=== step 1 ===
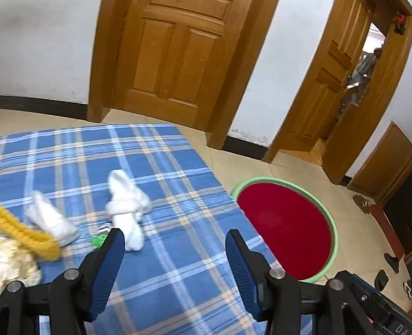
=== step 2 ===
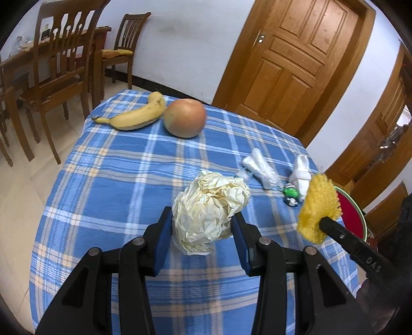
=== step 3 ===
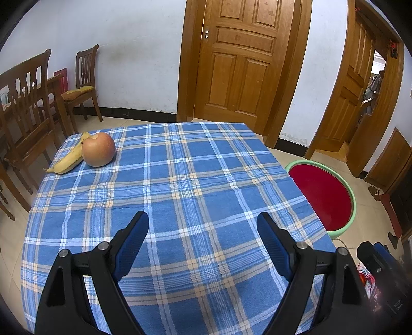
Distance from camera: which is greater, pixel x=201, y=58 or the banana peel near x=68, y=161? pixel x=201, y=58
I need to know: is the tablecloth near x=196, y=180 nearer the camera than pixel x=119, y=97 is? yes
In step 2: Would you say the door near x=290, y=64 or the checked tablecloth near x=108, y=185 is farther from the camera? The door.
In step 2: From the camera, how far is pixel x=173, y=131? Looks like 24.4 centimeters.
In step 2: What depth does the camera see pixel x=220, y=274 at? Somewhere near 14.1 centimeters.
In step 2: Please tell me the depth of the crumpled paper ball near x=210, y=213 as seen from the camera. Estimated at 9.5 centimeters.
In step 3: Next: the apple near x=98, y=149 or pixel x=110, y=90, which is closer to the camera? Closer: the apple near x=98, y=149
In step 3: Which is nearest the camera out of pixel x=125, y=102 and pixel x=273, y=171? That would be pixel x=273, y=171.
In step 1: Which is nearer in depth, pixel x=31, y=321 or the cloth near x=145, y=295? Pixel x=31, y=321, it seems.
